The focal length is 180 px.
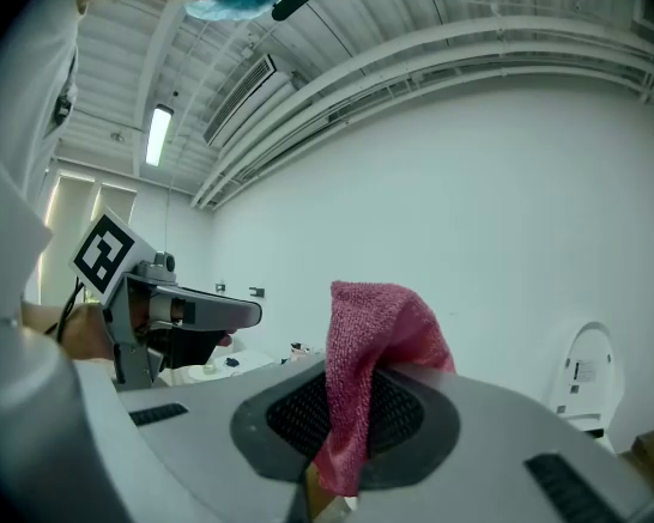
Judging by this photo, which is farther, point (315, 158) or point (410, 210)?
point (315, 158)

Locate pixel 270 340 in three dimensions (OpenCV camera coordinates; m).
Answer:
(-0.577, 0.779, 1.695)

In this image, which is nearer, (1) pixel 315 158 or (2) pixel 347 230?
(2) pixel 347 230

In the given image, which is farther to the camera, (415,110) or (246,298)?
(246,298)

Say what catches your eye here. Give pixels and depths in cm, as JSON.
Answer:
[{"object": "pink cloth", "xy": [375, 338], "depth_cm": 7.3}]

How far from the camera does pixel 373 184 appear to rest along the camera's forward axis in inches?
47.64

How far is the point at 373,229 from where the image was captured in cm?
116.3

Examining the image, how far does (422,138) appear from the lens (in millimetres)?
1005

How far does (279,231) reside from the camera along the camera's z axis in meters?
1.845

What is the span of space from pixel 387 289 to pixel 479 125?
1.447m

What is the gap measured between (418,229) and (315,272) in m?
0.825

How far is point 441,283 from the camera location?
2.771 feet

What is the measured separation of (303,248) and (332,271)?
38.9cm

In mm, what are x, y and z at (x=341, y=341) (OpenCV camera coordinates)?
(6, 35, 75)

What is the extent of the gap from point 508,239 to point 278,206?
1.995 metres

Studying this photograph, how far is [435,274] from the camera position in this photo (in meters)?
0.873

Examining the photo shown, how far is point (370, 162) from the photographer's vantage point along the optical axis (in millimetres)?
1255

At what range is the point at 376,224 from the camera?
1.151 m
